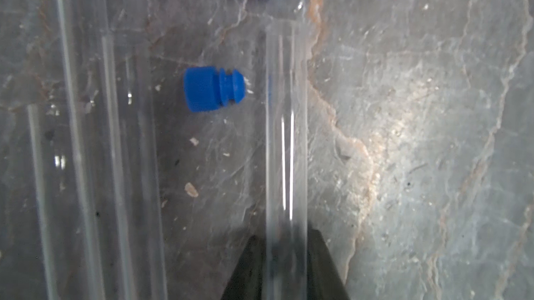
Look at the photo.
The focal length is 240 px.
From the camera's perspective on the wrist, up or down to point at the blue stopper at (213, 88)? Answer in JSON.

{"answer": "up"}

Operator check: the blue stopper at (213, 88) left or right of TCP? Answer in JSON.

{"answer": "left"}

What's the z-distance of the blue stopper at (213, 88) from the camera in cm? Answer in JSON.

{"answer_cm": 8.4}

